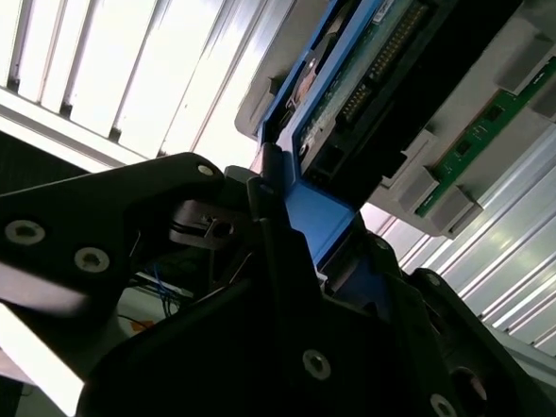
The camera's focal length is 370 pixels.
Q1. what depth is the point at <488, 319> at
(a) 39.0 cm
(b) 271.9 cm
(c) 74.5 cm
(d) 142.3 cm
A1. a

Q2. Can you tell how far the point at <150, 20> is from the camera?
(a) 17.2 cm
(b) 25.2 cm
(c) 11.8 cm
A2. b

Q3. Compare the depth of the point at <301, 46> and the point at <39, 362>; which is closer to the camera?
(a) the point at <39, 362>
(b) the point at <301, 46>
A3. a

Q4. Check whether the distance from the camera to the point at <389, 265> is below 30 cm.
(a) Yes
(b) No
A4. a

